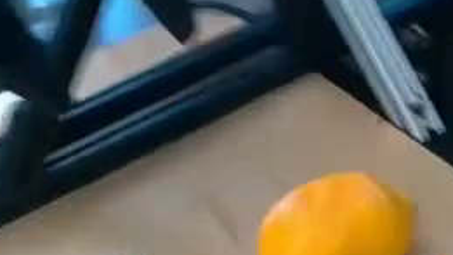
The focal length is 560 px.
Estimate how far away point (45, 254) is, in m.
0.333
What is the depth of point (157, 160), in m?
0.374
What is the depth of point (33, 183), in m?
0.358
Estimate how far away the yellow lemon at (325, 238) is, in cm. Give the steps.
Physical size: about 7.0 cm
Edges: (259, 238), (412, 238)
Size in pixels = 412 - 259 = 153 px
Distance from the camera = focal length * physical size / size in pixels = 560 * 7.0 / 153 = 25.6 cm
